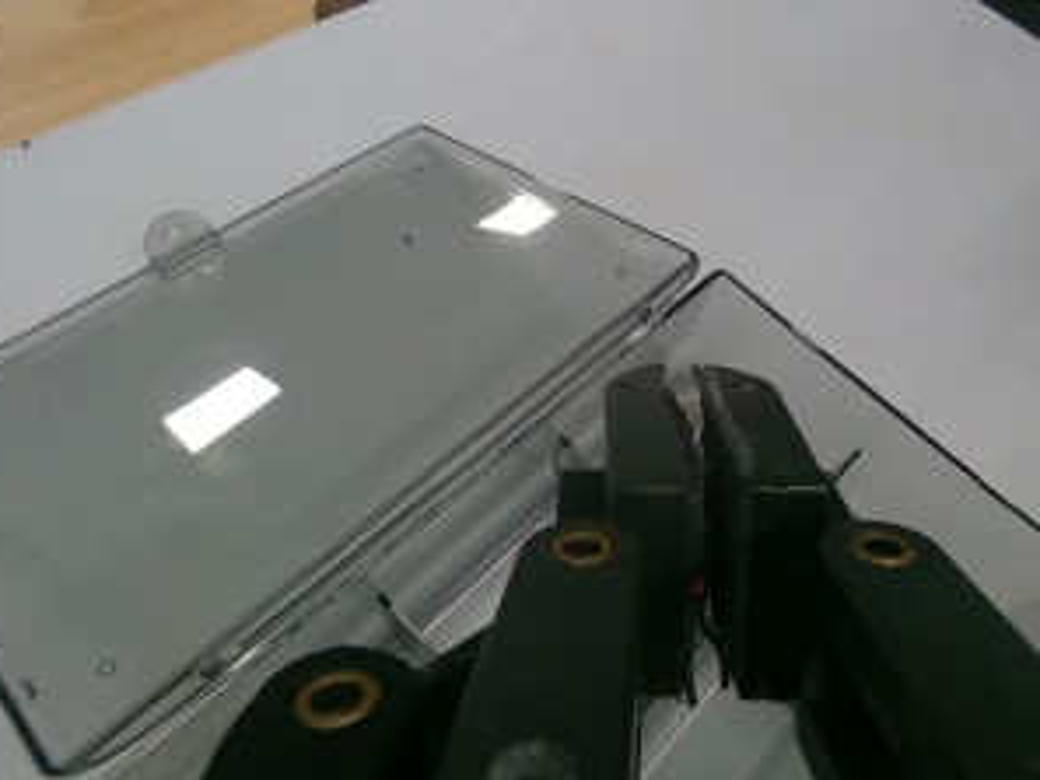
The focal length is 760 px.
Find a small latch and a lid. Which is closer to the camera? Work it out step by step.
Small latch: pixel (180, 243), depth ≈ 23.1 cm
Lid: pixel (159, 470), depth ≈ 19.7 cm
Compare the depths: 19.7 < 23.1
Closer to the camera: lid
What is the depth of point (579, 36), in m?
0.315
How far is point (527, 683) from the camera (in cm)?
5.8
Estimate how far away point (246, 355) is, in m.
0.217
